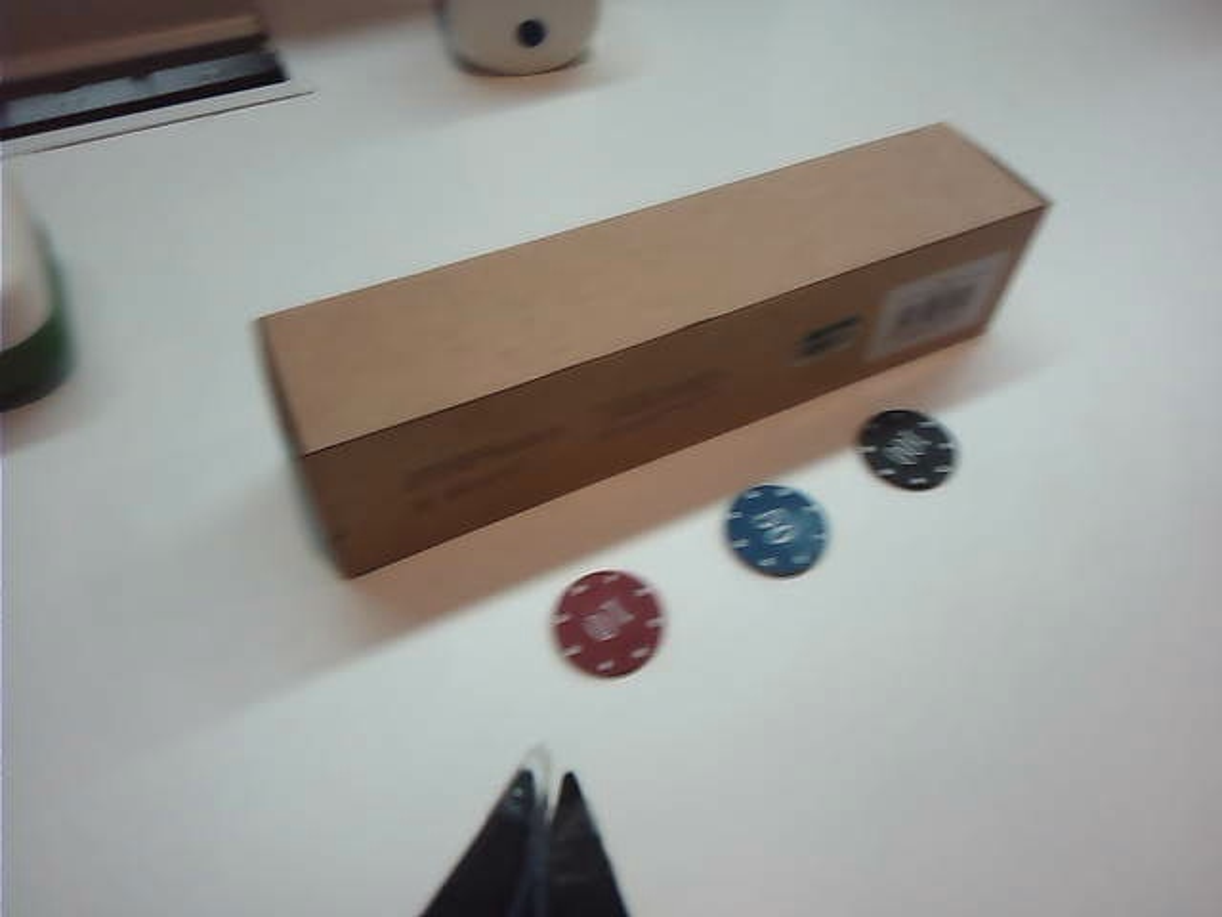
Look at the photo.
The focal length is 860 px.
Q: If a gripper can open just wide enough to grasp the rectangular box at 631,325, can it open wide enough to grasp the black chip at 907,447?
A: Yes
Q: Would someone be mistaken to describe the black chip at 907,447 as smaller than the rectangular box at 631,325?
A: No
Q: To tow the black chip at 907,447 further from the centre of the photo, which side of it should the rope be tied to, right or left?
A: Right
